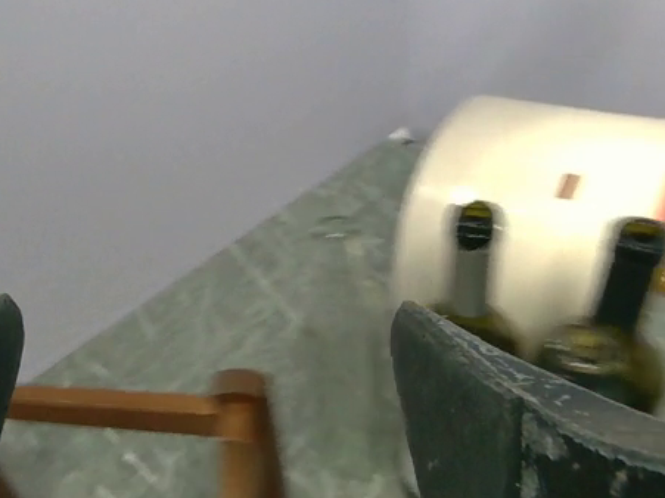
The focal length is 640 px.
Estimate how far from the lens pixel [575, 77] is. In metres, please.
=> 0.823 m
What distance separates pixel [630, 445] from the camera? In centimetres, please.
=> 7.5 cm
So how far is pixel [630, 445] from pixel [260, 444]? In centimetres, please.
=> 26.3 cm
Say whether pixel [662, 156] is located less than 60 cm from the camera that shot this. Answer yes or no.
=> Yes
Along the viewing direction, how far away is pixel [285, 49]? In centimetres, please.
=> 77.9 cm
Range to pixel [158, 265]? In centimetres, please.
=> 75.3 cm
